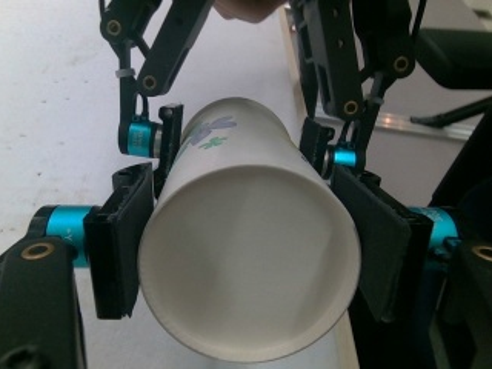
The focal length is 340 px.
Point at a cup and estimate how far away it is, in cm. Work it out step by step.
Pixel: (249, 260)
Edge pixels: (149, 306), (320, 178)
Apparent size = sqrt((320 - 149)^2 + (306 - 178)^2) = 214 px
True size: about 5.1 cm
Depth = focal length * true size / apparent size = 340 * 5.1 / 214 = 8.1 cm
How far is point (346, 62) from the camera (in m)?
0.120
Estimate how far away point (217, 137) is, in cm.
9.3
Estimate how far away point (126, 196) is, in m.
0.085
